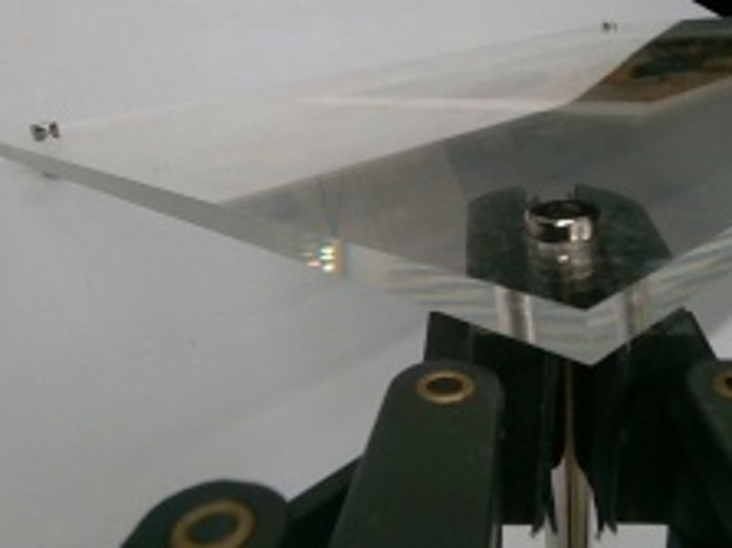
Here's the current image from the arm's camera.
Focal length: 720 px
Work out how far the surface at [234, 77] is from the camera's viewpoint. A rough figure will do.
309 mm
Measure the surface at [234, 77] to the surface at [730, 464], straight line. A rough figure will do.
283 mm
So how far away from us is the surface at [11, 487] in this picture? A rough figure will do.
172 mm
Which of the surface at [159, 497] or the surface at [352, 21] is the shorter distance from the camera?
The surface at [159, 497]
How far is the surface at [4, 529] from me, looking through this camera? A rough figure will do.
165 mm
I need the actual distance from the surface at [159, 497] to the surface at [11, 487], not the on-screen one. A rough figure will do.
31 mm
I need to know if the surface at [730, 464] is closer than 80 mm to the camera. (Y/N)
Y
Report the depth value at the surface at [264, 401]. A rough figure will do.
194 mm
